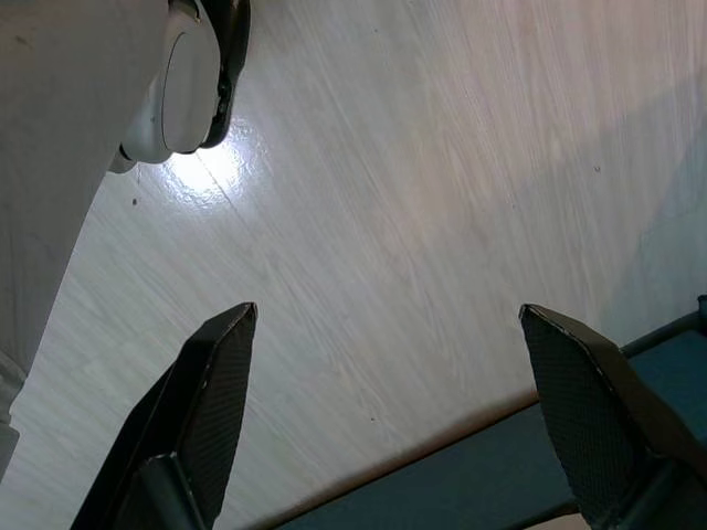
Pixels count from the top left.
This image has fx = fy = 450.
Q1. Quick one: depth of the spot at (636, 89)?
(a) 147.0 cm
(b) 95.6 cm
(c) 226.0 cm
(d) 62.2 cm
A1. d

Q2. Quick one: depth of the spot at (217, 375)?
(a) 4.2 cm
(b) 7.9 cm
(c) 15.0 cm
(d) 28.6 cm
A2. b

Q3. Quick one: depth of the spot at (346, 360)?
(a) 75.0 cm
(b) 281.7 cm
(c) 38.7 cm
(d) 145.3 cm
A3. a

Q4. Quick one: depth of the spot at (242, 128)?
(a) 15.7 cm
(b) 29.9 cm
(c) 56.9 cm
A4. c

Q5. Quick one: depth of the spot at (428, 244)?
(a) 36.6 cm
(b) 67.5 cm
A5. b

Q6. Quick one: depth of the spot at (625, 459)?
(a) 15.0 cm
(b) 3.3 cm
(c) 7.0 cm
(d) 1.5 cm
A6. c

